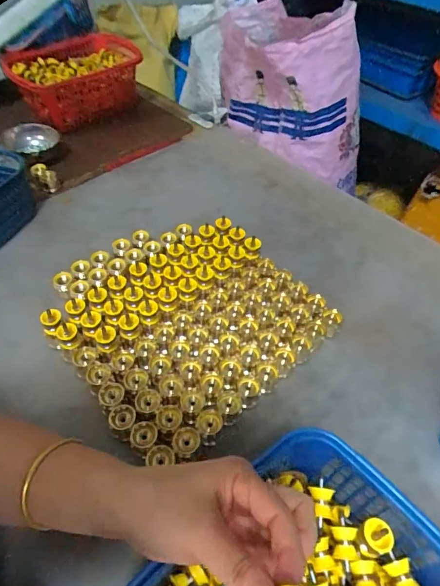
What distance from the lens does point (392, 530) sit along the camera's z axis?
32.6cm

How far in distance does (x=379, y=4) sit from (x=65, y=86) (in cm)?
79.0

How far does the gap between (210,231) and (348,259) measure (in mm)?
241

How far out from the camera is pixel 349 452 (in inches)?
13.06

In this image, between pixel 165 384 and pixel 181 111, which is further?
pixel 181 111

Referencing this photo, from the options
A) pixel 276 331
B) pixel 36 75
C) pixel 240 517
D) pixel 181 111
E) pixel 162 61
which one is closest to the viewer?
pixel 240 517

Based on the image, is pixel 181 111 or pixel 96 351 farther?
pixel 181 111

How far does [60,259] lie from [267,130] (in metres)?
0.54

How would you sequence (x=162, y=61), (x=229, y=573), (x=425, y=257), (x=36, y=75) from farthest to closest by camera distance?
(x=162, y=61) > (x=36, y=75) > (x=425, y=257) > (x=229, y=573)

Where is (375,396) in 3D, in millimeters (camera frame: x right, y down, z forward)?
(201, 134, 499)

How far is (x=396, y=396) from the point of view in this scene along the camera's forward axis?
49.7 centimetres

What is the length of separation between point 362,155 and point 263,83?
2.123 ft

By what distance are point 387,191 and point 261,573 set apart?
4.954ft

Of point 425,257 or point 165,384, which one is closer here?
point 165,384

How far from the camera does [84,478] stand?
0.26 metres

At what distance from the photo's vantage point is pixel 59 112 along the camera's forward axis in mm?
814

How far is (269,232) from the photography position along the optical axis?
0.69 metres

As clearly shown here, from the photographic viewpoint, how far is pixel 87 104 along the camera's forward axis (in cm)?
84.0

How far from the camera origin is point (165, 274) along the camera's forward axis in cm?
53.8

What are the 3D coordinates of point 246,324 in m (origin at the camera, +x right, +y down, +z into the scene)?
(0.035, 0.043, 0.518)

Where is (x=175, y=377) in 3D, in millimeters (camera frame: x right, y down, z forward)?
(-54, 102, 464)

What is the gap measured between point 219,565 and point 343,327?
0.41 metres

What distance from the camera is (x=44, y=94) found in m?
0.78
